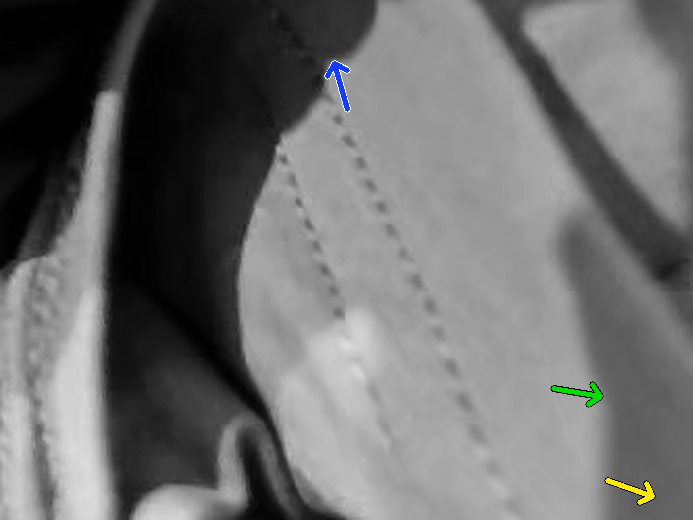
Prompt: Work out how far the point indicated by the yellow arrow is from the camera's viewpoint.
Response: around 3 inches

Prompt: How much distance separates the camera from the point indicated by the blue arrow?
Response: around 3 inches

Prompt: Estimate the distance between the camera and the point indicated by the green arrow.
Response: around 3 inches

